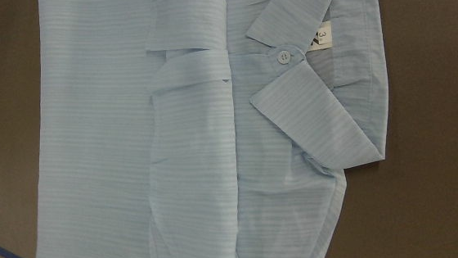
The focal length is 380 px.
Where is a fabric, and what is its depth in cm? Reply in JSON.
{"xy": [200, 135], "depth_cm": 33.7}
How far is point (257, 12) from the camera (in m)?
0.367
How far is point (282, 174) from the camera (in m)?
0.328
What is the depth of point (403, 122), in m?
0.308
